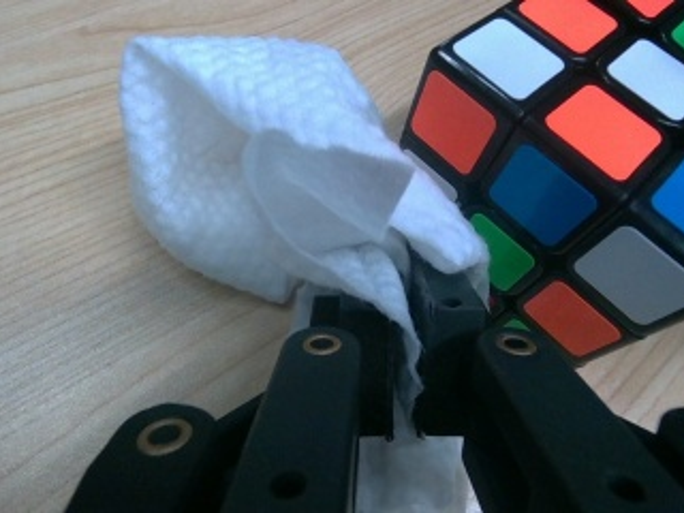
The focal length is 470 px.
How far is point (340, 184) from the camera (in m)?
0.075
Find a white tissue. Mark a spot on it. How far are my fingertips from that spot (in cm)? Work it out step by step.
Where the fingertips would meet: pixel (388, 287), depth ≈ 11.4 cm
White tissue: pixel (287, 199), depth ≈ 7.7 cm
Ahead = object depth - fingertip depth = 7.7 - 11.4 = -3.7 cm
Right of the fingertips ≈ -2.0 cm
Down from the fingertips ≈ -1.7 cm
Distance = √(ahead² + right² + down²) = √((-3.7)² + (-2.0)² + (-1.7)²) = 4.5 cm
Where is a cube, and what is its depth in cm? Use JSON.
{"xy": [593, 133], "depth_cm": 6.9}
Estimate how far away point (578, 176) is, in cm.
6.8
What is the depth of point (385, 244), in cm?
8.3
